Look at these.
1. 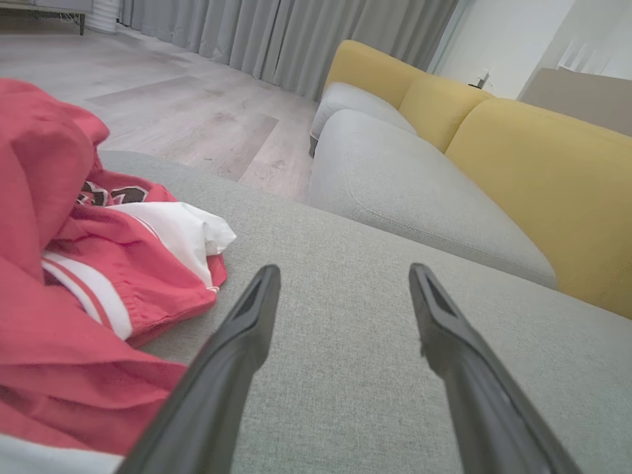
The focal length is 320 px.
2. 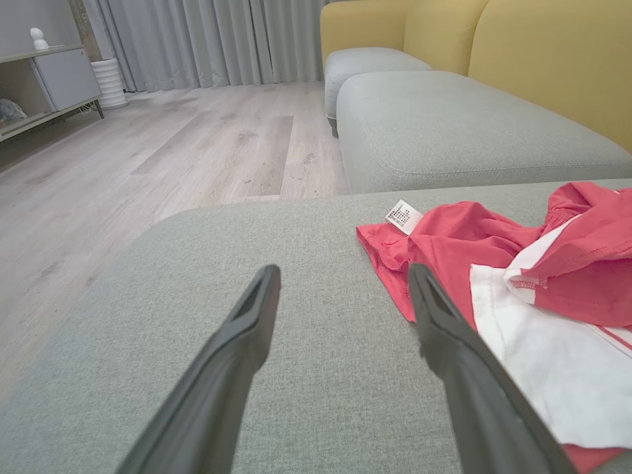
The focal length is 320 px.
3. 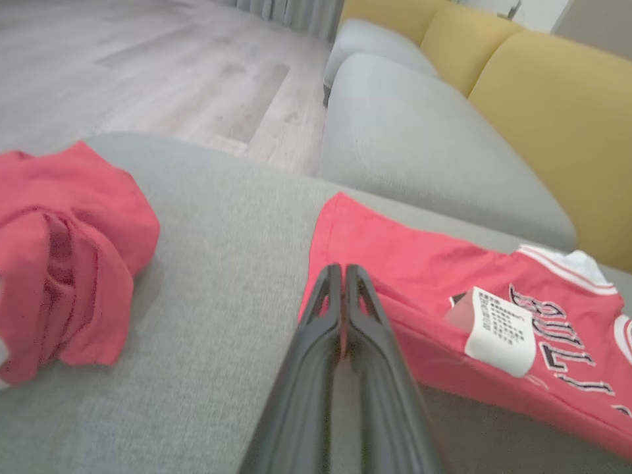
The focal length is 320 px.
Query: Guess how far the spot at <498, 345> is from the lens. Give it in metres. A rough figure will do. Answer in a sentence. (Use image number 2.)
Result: The image puts the spot at <498, 345> at a depth of 0.2 m.
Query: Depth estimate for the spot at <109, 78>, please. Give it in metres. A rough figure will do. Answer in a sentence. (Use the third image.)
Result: The estimated depth of the spot at <109, 78> from the camera is 1.3 m.
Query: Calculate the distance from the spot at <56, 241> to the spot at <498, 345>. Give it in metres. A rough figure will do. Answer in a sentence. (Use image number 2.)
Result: The straight-line distance between the spot at <56, 241> and the spot at <498, 345> is 1.4 m.
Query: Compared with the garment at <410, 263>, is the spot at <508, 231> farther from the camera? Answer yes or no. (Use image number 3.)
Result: Yes.
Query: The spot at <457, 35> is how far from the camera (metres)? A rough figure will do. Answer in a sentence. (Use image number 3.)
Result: The camera is separated from the spot at <457, 35> by 1.7 m.
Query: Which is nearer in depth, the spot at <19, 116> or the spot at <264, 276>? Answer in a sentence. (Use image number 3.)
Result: Of the spot at <19, 116> and the spot at <264, 276>, the one in front from the camera's view is the spot at <264, 276>.
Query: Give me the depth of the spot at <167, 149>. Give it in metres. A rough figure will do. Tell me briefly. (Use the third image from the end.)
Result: The depth of the spot at <167, 149> is 1.3 m.
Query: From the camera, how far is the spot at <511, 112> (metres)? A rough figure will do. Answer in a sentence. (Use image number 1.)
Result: In camera coordinates, the spot at <511, 112> has a depth of 1.2 m.
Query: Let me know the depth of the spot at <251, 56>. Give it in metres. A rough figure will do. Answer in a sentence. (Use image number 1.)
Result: Along the camera's viewing axis, the spot at <251, 56> is 3.4 m out.
